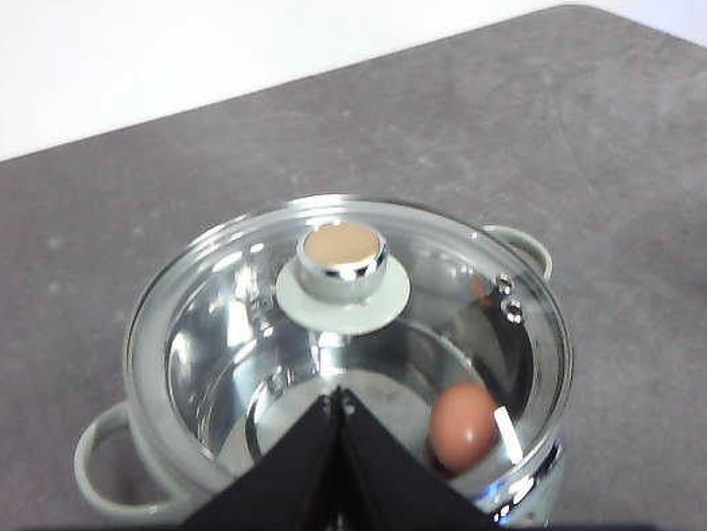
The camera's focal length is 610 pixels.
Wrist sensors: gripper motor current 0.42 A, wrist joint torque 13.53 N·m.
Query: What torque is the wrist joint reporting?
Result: The wrist joint is reporting a torque of 13.53 N·m.
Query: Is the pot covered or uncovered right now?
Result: Covered
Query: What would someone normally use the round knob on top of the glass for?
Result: It is used to grip and lift the lid.
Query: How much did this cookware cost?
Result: I can't tell what it cost from the photo.
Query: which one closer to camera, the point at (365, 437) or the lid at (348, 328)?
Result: The point at (365, 437)
